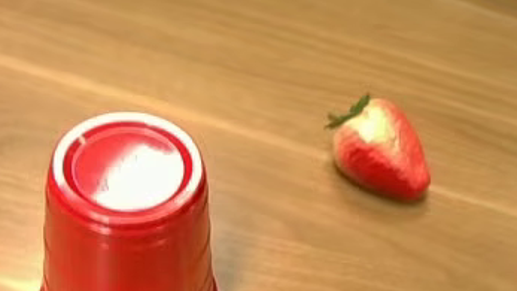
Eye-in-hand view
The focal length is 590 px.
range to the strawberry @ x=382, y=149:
38.8 cm
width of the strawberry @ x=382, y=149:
5.7 cm
